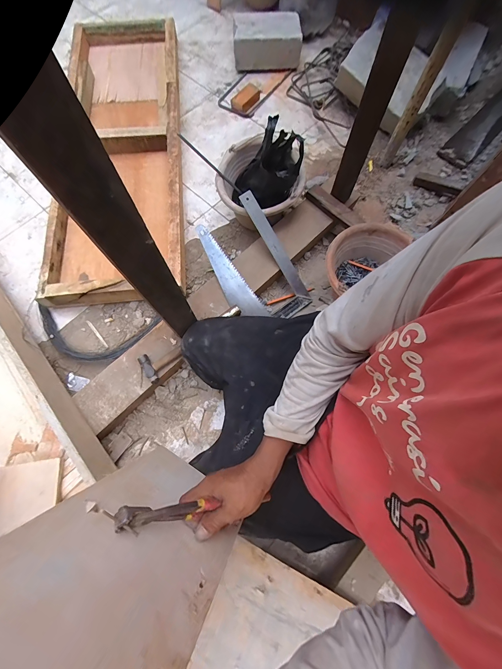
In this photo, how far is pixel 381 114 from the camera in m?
0.704

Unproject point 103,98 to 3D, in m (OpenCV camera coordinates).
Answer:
(-0.579, -0.928, 1.108)

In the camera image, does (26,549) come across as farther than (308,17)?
No

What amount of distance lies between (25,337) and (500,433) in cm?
89.9

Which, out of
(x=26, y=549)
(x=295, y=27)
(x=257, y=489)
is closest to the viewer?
(x=26, y=549)

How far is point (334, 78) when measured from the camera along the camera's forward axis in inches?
43.01

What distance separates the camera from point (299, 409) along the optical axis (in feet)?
1.300

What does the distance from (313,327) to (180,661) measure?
36.4 centimetres

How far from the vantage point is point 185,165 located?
101.3cm

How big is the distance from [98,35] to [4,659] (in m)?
1.786

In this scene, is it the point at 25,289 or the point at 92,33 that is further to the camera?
the point at 92,33

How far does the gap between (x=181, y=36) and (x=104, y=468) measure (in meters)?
1.764

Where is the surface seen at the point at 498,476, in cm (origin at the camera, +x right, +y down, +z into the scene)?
(14.6, 8.4, 16.7)

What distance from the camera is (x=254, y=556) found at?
53.5 centimetres

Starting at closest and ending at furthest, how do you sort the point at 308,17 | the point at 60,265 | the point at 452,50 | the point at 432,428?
the point at 432,428 < the point at 60,265 < the point at 452,50 < the point at 308,17

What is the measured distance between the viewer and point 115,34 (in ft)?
3.772

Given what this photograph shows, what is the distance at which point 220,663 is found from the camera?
1.440ft

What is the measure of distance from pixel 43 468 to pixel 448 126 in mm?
1705

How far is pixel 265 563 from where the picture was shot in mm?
536

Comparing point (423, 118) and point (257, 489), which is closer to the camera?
point (257, 489)

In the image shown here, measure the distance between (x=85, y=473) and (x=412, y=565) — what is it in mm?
549

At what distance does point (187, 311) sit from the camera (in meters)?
0.633

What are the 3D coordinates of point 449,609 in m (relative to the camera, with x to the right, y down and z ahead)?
(0.146, 0.203, 0.208)
